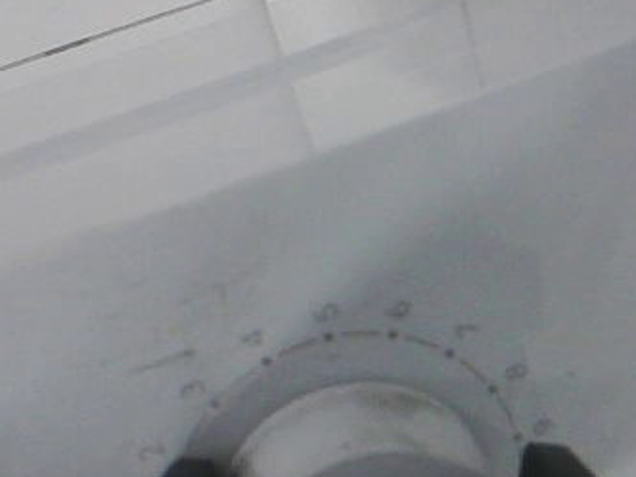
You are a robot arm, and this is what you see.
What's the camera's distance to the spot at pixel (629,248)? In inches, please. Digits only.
4.8
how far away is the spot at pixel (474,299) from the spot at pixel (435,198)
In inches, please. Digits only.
0.6
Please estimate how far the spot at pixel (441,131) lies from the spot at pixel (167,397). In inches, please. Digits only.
1.8
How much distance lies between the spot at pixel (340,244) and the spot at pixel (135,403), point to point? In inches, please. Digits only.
1.3
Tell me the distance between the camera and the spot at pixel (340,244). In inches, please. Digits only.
4.5
